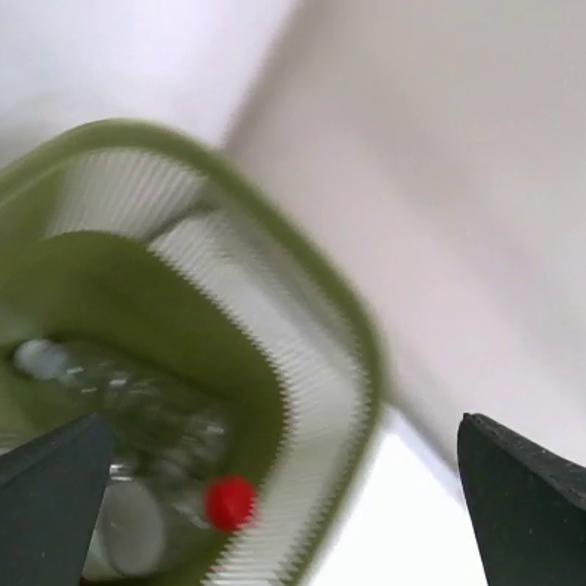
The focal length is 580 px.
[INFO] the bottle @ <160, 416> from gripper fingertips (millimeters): 335
